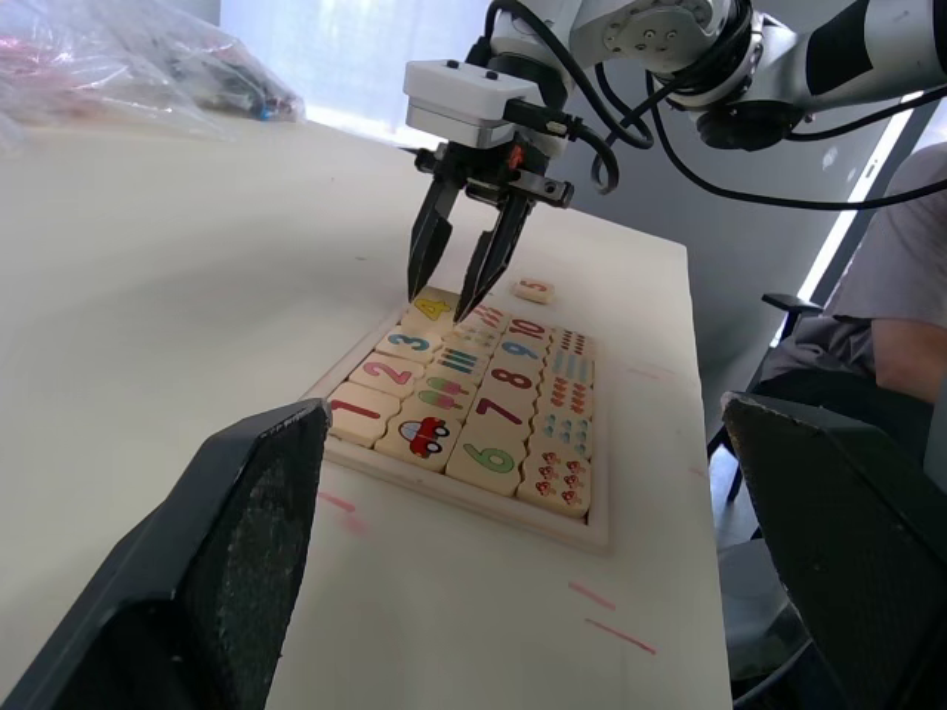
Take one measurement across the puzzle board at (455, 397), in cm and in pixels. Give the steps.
Actual size: about 13.0 cm
Endpoints: (342, 359), (606, 448)
Apparent size = sqrt((606 - 342)^2 + (448 - 359)^2) = 279 px
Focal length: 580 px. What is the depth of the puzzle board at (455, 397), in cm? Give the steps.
Depth = focal length * actual size / apparent size = 580 * 13.0 / 279 = 27.0 cm
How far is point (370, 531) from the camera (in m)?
0.187
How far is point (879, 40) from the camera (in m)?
0.338
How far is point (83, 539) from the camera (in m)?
0.153
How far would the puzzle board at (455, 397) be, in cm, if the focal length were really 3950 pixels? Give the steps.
Depth = focal length * actual size / apparent size = 3950 * 13.0 / 279 = 184.1 cm
